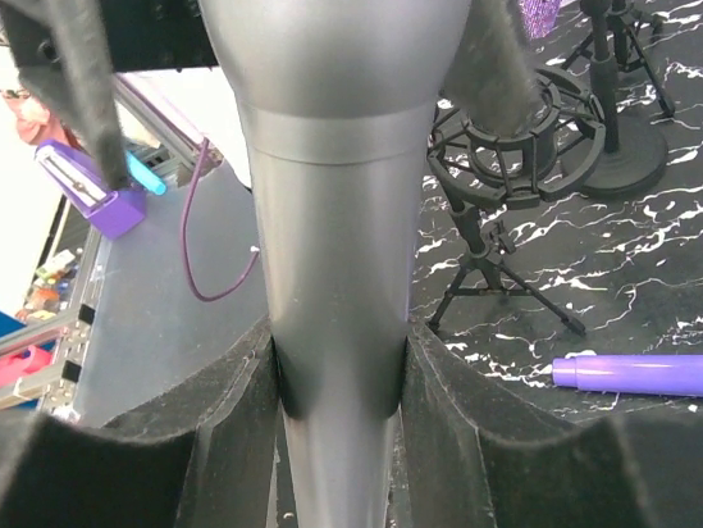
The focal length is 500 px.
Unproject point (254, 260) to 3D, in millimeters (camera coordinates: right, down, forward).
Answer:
(-148, -5, 762)

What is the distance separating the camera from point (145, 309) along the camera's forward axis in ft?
2.702

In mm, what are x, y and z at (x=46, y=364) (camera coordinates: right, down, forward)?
(-544, 180, 887)

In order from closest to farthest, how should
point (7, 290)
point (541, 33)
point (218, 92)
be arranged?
point (218, 92)
point (541, 33)
point (7, 290)

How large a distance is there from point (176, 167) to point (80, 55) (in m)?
0.996

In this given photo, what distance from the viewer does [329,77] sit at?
0.072 meters

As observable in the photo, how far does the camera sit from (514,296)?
0.544 meters

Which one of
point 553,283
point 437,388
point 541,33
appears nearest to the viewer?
point 437,388

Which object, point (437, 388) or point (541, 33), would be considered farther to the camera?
point (541, 33)

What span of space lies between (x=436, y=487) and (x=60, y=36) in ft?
0.344

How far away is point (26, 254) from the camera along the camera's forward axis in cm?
246.3

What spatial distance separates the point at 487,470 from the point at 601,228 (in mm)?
551

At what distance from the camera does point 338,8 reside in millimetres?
65

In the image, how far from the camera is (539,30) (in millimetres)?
433

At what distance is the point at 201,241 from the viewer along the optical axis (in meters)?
0.850

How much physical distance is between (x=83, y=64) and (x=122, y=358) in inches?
30.88

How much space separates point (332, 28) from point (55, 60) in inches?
4.43

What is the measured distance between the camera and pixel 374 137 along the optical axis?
3.18 inches

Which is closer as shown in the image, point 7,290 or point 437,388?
point 437,388

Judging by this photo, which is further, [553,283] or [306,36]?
[553,283]

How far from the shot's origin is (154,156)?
3.468 feet

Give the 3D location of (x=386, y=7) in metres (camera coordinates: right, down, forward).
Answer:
(0.005, -0.034, 0.067)

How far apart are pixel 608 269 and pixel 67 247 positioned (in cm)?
261.9
